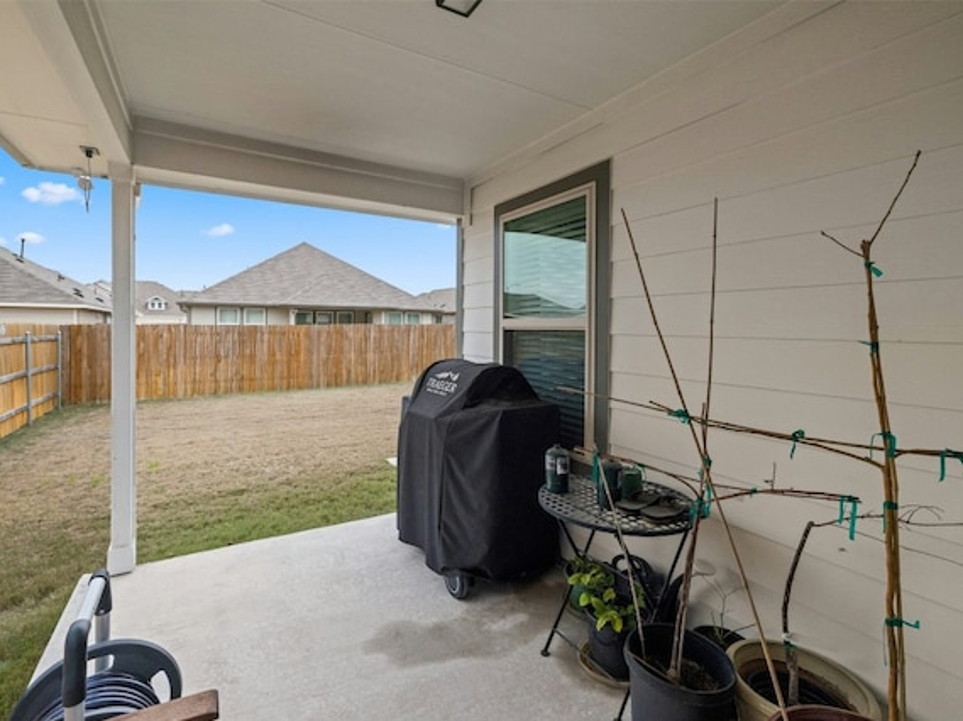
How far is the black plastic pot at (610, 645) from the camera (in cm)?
193.3
